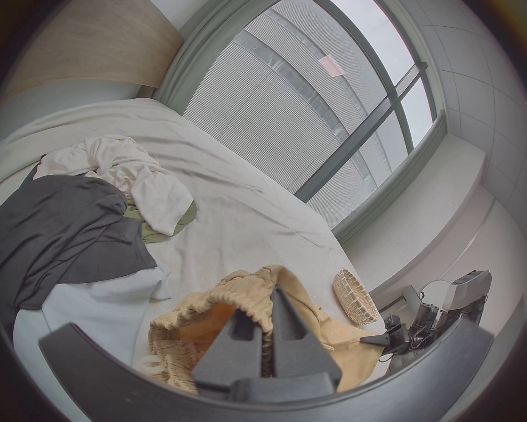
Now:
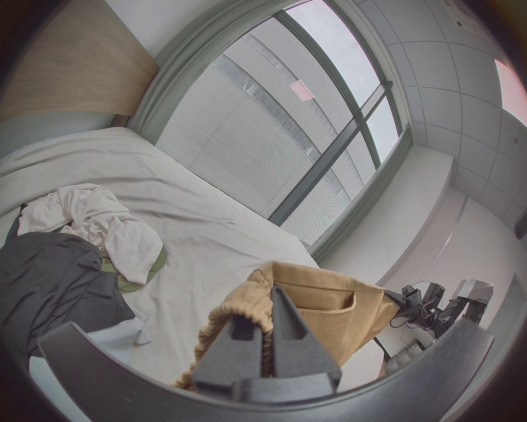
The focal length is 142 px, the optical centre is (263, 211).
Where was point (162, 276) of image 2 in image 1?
[190, 230]
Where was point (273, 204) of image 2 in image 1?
[299, 182]
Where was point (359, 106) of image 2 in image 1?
[393, 84]
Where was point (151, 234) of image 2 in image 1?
[182, 187]
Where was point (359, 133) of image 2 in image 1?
[392, 113]
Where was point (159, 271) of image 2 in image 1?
[188, 225]
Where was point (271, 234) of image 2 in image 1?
[298, 208]
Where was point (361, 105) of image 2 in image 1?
[395, 84]
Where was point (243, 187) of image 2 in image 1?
[271, 160]
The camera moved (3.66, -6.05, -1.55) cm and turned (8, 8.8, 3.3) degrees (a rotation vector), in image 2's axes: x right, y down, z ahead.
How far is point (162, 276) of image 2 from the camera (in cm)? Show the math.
In image 1: (190, 230)
Lens distortion: too large to triangulate
Estimated depth: about 26.6 cm
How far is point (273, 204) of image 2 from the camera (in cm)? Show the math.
In image 1: (299, 182)
Lens distortion: small
With the camera's turn undone = (299, 182) rotated by (-8, -8.8, -3.3) degrees = (275, 201)
Shift in y = 201 - 204 = -3 px, too small to triangulate
Estimated depth: about 152.4 cm
